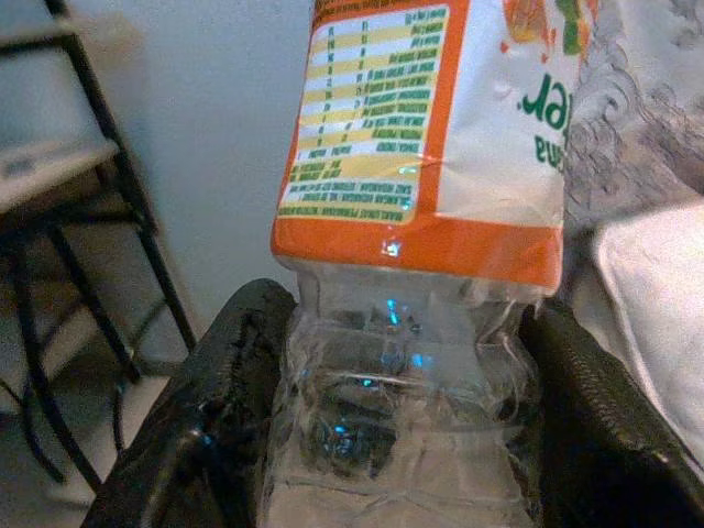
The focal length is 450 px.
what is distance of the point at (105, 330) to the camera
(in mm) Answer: 1005 millimetres
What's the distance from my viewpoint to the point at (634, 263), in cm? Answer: 42.4 centimetres
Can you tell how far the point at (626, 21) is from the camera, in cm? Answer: 44.0 centimetres
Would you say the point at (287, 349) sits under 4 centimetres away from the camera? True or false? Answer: false
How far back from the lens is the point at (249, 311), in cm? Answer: 7.7 centimetres
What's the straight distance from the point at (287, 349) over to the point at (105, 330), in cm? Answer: 109.3 centimetres
